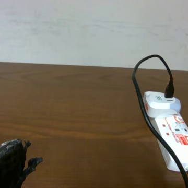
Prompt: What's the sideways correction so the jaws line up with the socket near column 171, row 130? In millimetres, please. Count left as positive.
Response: -118

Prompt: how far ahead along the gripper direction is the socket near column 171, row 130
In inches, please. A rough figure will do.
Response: 7

